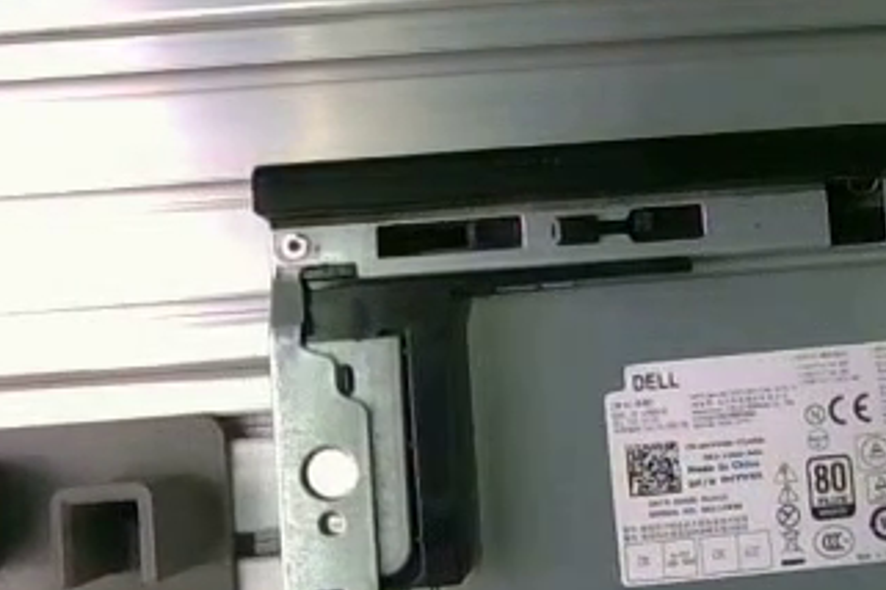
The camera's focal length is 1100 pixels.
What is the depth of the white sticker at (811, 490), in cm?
21.5
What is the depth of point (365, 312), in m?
0.20
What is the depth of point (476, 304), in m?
0.21
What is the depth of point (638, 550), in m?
0.21
